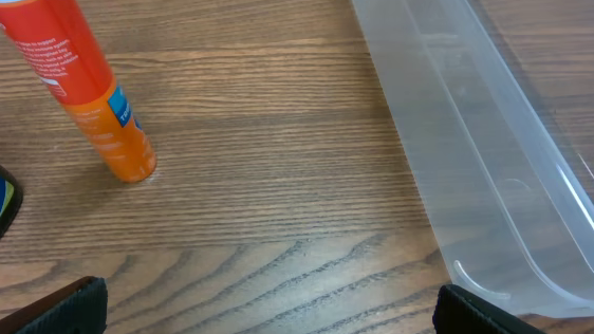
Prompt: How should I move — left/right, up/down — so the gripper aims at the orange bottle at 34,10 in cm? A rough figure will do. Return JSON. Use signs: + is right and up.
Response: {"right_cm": -8, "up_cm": 7}

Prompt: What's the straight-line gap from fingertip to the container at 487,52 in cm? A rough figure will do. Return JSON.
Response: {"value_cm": 28}

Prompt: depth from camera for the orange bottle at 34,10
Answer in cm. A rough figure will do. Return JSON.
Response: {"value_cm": 12}

